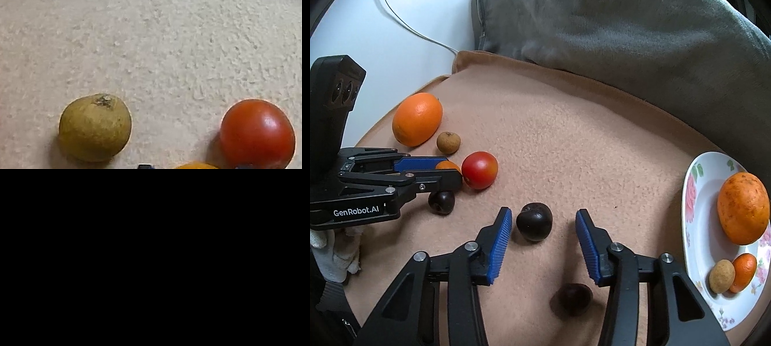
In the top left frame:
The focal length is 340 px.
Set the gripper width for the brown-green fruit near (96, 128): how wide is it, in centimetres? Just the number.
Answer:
2.6
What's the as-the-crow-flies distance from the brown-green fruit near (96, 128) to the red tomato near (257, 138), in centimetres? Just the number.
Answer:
5.8
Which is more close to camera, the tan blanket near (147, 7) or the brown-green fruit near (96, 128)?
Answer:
brown-green fruit
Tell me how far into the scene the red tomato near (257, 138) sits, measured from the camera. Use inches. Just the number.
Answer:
4.8
